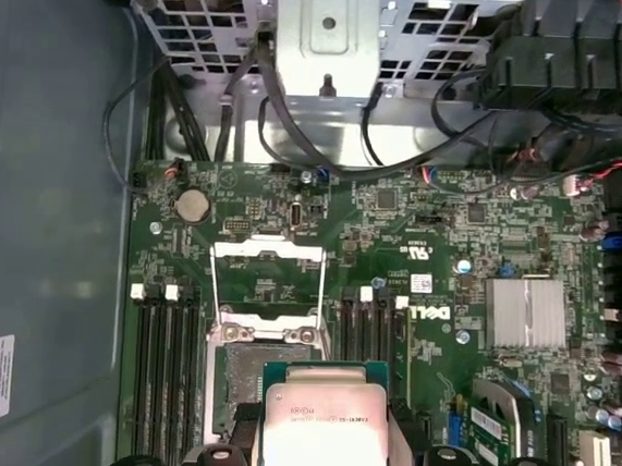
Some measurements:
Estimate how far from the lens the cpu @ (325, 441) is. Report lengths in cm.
14 cm.

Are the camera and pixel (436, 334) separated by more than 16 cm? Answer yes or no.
Yes.

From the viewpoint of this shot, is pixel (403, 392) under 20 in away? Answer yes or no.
Yes.

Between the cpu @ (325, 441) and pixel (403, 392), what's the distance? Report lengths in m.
0.13 m.

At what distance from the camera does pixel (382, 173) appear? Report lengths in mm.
272 mm.

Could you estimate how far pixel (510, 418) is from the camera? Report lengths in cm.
20 cm.

